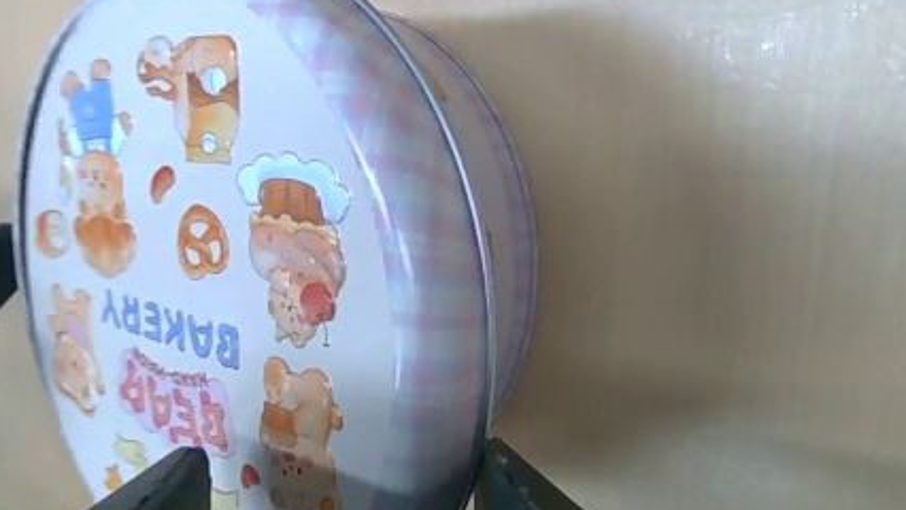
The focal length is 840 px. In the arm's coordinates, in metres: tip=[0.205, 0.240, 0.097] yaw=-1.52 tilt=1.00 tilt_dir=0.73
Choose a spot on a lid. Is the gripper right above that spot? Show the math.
Lid: pixel (249, 258)
Going straight down, the gripper lands at: (340, 462)
Offset right in the picture ≈ -0.009 m
Offset up in the picture ≈ 0.037 m
Picture right, in the arm's axes = (cos(yaw), sin(yaw)) = (cos(-1.52), sin(-1.52)) = (0.051, -0.999)
Picture up, in the arm's axes = (-sin(yaw), cos(yaw)) = (0.999, 0.051)
Move = offset right × picture right + offset up × picture up = -0.009 × (0.051, -0.999) + 0.037 × (0.999, 0.051) = (0.037, 0.011) m
New position = tip + move = (0.205, 0.240) + (0.037, 0.011) = (0.242, 0.251) m
Length of the move = √(0.037² + 0.011²) = 0.039 m
Lined up (within 0.02 m)? 0.039 ≥ 0.02, so no
